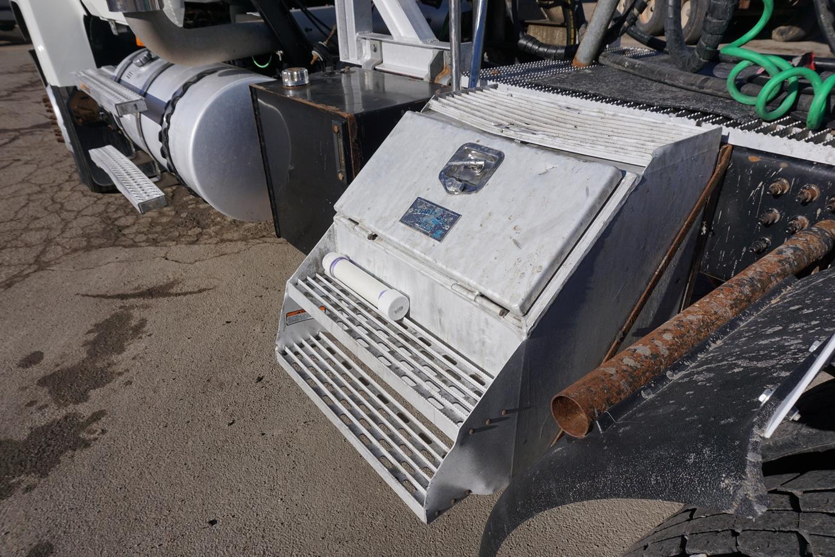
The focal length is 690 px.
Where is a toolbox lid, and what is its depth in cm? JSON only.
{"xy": [483, 218], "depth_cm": 149.5}
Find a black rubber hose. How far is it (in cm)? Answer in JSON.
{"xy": [545, 48], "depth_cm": 252.8}
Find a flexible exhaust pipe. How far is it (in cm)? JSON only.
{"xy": [199, 39], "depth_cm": 273.5}
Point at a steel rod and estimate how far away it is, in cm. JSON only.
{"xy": [673, 247], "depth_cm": 161.4}
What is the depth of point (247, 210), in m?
2.842
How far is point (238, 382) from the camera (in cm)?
217.1
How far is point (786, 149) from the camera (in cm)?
149.8
